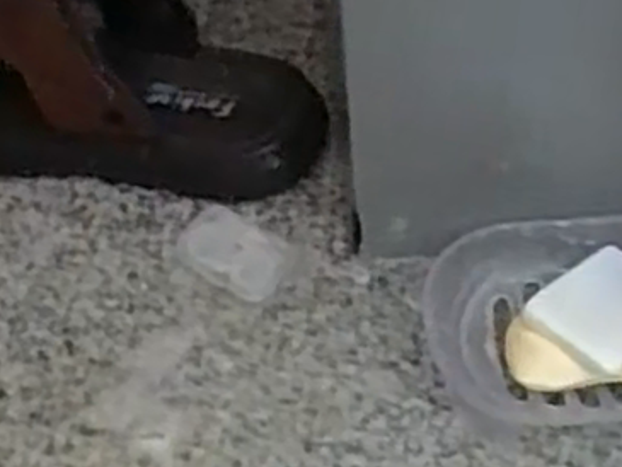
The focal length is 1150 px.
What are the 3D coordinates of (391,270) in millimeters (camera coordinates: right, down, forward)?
(41, 19, 598)

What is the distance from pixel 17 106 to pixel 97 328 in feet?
0.424

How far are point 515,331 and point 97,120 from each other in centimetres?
24.9

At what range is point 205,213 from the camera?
614 millimetres

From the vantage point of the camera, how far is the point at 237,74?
0.641 metres

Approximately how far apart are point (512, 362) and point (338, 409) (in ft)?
0.286

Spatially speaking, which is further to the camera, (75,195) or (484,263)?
(75,195)

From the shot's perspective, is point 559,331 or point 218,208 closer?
point 559,331

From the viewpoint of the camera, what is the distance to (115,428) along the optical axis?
1.813 feet

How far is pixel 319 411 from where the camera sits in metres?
0.556

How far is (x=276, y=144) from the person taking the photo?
624 mm

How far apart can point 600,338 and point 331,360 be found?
5.24 inches

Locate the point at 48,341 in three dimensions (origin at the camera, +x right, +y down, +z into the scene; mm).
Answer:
(-132, 54, 583)

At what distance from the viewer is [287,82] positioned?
632 millimetres

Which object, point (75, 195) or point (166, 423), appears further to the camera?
point (75, 195)

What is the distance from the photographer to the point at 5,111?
0.617 meters

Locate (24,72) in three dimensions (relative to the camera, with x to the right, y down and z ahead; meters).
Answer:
(-0.155, -0.087, 0.619)

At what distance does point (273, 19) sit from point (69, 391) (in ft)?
0.929

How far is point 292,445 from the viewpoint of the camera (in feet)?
1.790

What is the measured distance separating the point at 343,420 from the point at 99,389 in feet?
0.391

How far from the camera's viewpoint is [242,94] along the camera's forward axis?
0.633 m
